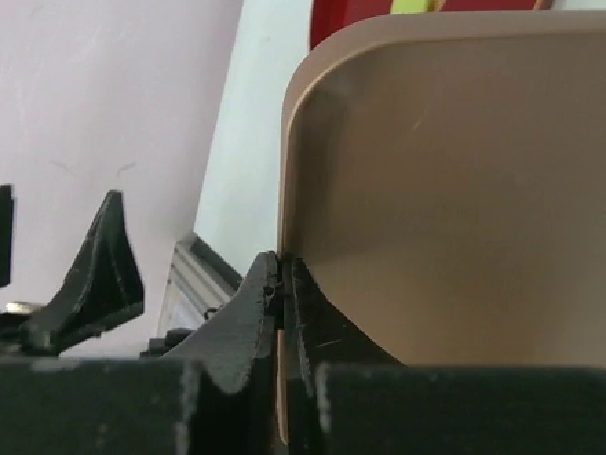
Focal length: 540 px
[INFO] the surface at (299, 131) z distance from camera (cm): 12.3
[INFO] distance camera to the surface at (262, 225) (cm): 72.2
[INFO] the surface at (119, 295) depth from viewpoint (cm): 36.0
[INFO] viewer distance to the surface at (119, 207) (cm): 36.6
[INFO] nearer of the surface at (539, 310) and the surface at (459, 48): surface at (459, 48)
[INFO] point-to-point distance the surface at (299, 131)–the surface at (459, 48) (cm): 4.3
